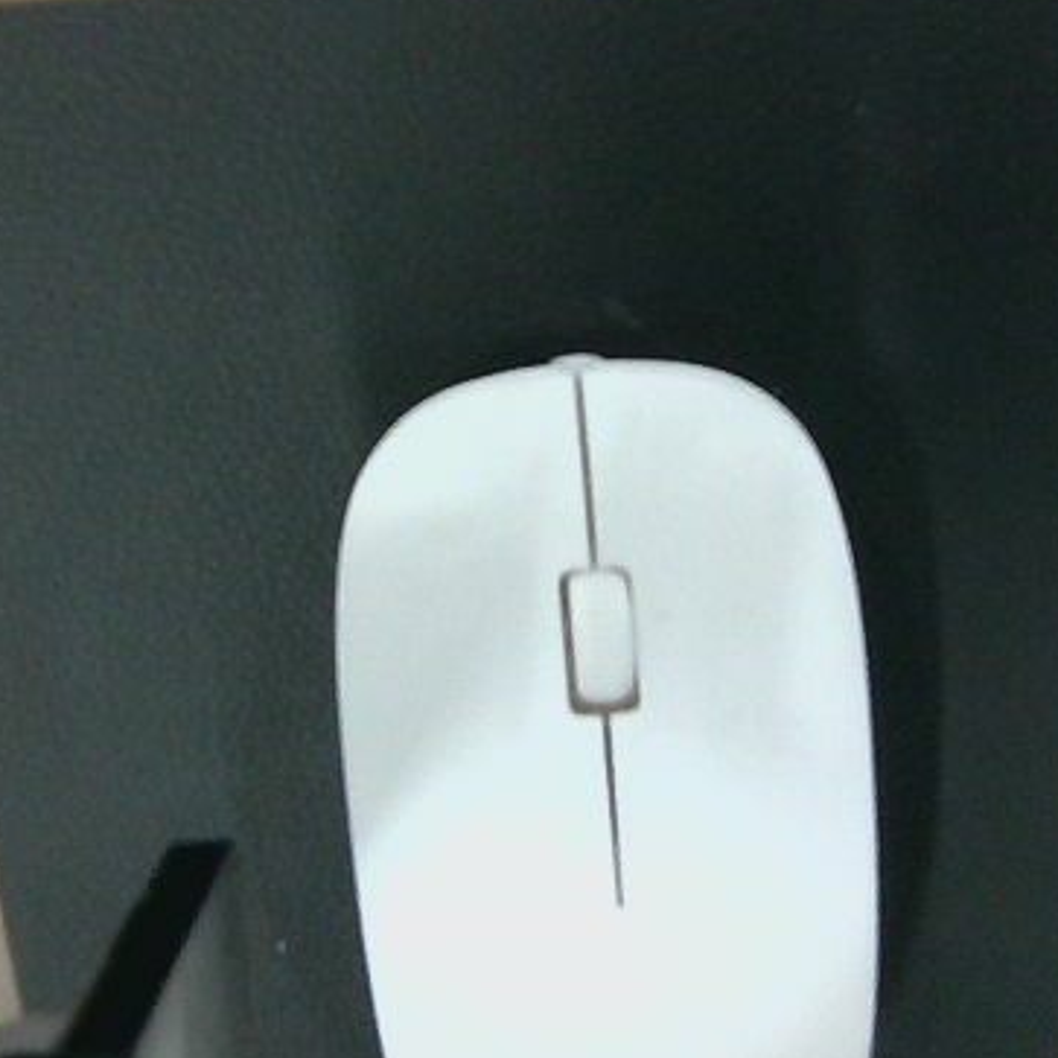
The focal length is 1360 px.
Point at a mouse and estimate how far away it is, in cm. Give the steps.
Position in the image: (601, 636)
Endpoints: (339, 715), (867, 715)
Size in the image = 867 - 339 = 528 px
Physical size ≈ 5.5 cm
Distance from the camera = focal length × physical size / size in the image = 1360 × 5.5 / 528 = 14.2 cm
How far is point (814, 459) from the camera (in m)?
0.14
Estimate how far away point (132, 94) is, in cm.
14.7
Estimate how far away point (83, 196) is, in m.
0.15
